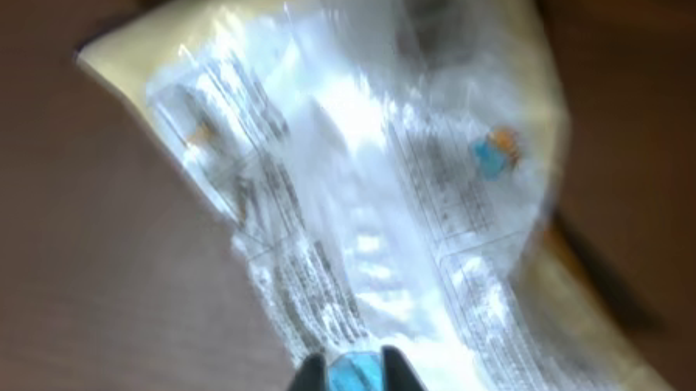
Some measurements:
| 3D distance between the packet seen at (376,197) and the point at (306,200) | 2.4 cm |
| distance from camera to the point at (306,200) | 17.6 cm |
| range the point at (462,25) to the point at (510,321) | 10.7 cm |
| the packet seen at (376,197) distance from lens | 17.5 cm |
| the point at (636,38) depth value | 17.2 cm |
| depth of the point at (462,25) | 16.4 cm |
